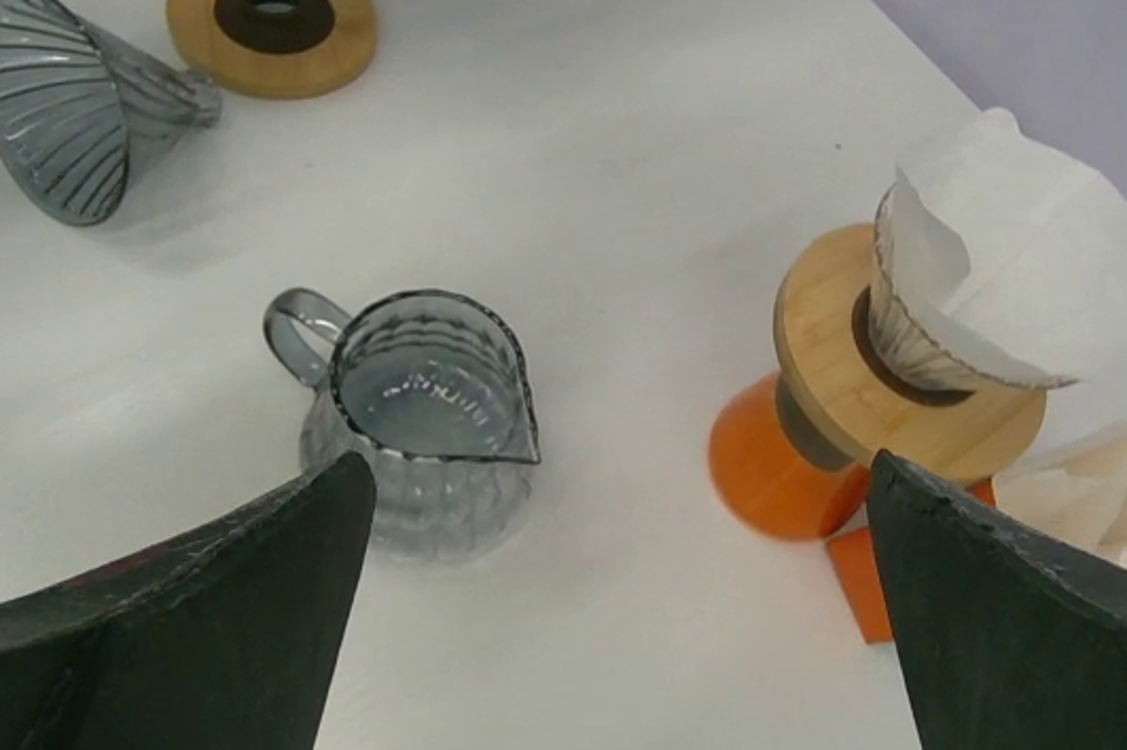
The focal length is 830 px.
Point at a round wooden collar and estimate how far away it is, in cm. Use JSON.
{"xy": [276, 24], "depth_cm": 49.6}
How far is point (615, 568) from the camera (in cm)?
40.7
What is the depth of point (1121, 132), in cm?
59.0
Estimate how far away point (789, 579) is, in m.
0.428
